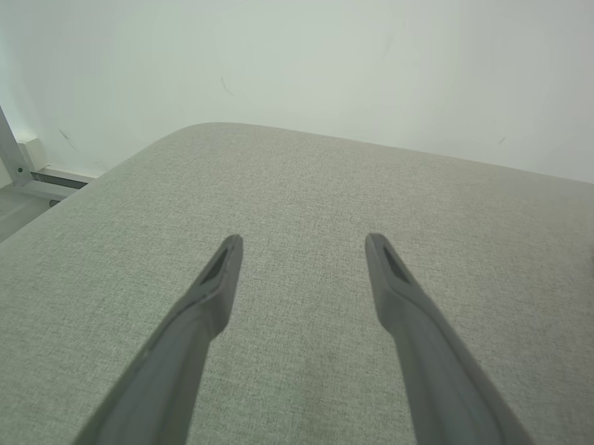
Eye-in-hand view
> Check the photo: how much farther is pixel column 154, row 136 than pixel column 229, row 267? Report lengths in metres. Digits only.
0.644
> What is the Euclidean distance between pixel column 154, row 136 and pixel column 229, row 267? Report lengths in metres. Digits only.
0.755
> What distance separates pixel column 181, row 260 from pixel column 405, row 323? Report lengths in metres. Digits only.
0.200
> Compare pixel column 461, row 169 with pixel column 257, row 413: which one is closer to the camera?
pixel column 257, row 413
